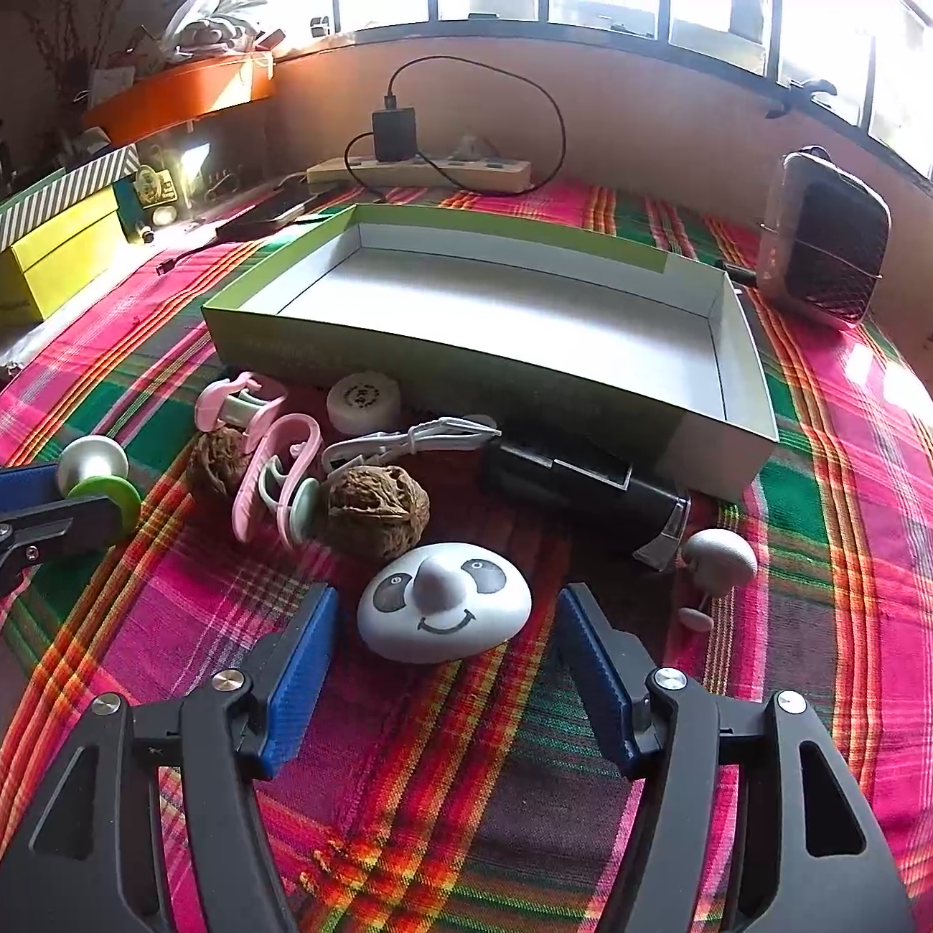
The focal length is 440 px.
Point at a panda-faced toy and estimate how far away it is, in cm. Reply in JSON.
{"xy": [441, 603], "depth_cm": 10.1}
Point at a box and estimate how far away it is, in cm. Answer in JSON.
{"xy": [624, 344], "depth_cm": 20.1}
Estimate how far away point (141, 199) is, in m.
0.423
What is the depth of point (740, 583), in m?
0.108
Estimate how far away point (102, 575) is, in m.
0.128
